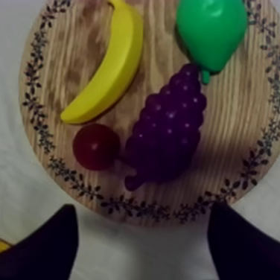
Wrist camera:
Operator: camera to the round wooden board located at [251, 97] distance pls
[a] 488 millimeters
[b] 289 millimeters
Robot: [b] 289 millimeters
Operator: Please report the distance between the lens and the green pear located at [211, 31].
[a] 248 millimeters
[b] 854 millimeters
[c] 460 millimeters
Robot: [a] 248 millimeters
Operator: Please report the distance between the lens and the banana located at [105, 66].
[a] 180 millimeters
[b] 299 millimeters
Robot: [b] 299 millimeters
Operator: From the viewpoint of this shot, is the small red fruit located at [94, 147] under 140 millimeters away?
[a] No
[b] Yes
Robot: [a] No
